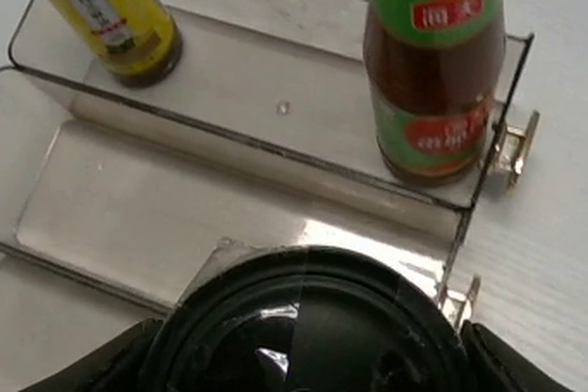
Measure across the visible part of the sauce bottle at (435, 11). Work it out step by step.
Physical span ≈ 4.2 cm
Opposite edges: (368, 11), (503, 12)
Apparent span = √((503 − 368)² + (12 − 11)²) = 135 px
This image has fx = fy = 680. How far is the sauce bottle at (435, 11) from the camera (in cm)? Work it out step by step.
Distance from the camera = focal length × physical span ÷ apparent span = 680 × 4.2 ÷ 135 = 21.2 cm
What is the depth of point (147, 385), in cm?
12.1
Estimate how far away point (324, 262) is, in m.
0.13
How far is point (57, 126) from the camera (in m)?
0.36
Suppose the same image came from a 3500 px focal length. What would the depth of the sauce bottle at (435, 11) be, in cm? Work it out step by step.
Distance from the camera = focal length × physical span ÷ apparent span = 3500 × 4.2 ÷ 135 = 108.9 cm
